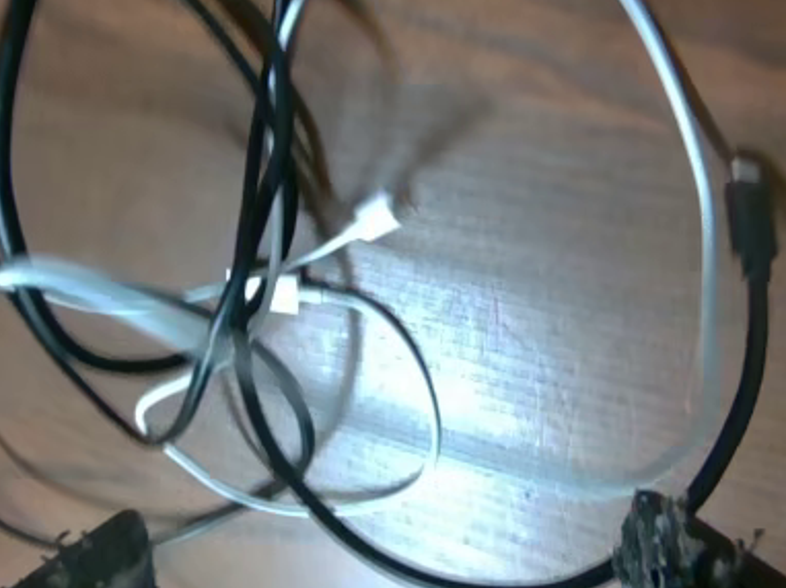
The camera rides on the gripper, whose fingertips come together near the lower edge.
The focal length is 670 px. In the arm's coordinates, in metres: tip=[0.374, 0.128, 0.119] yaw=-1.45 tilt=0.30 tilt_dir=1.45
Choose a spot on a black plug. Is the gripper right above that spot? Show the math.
Black plug: pixel (752, 212)
Going straight down, the gripper lands at: (490, 291)
Error right in the picture: about 0.069 m
Error up in the picture: about 0.031 m
Picture right, in the arm's axes = (cos(yaw), sin(yaw)) = (cos(-1.45), sin(-1.45)) = (0.121, -0.993)
Picture up, in the arm's axes = (-sin(yaw), cos(yaw)) = (0.993, 0.121)
Move = error right * picture right + error up * picture up = 0.069 * (0.121, -0.993) + 0.031 * (0.993, 0.121) = (0.039, -0.065) m
Target = tip + move = (0.374, 0.128) + (0.039, -0.065) = (0.413, 0.063) m
Distance to move = sqrt(0.039^2 + (-0.065)^2) = 0.076 m
Lined up (within 0.02 m)? 0.076 >= 0.02, so no
